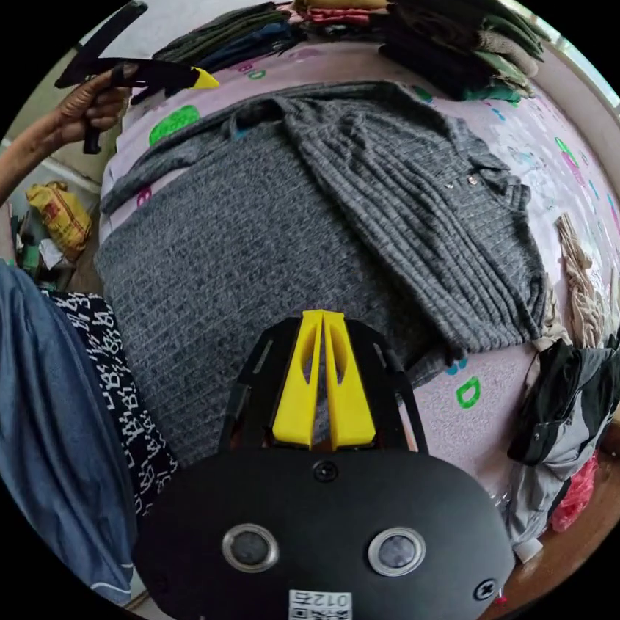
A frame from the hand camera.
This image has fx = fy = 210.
Could you check which is nearer to the camera, point <290, 311> or point <290, 497>?

point <290, 497>

What's the range from the camera to point <392, 459>? No need to be exact.

45 millimeters

What's the distance to point <401, 458> from the camera position? No need to be exact.

44 millimeters

Between point <290, 311> and point <217, 469>, how far is it? No need to be exact.

150 millimeters

